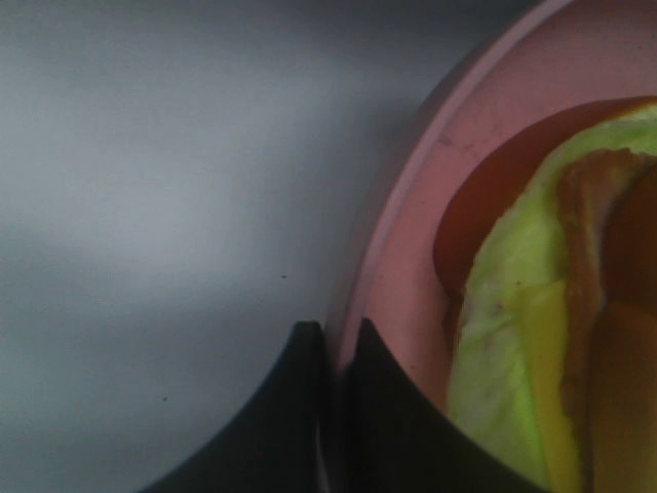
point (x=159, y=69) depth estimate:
19.0 cm
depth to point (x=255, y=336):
23.0 cm
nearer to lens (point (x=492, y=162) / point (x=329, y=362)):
point (x=329, y=362)
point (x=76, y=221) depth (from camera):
18.4 cm
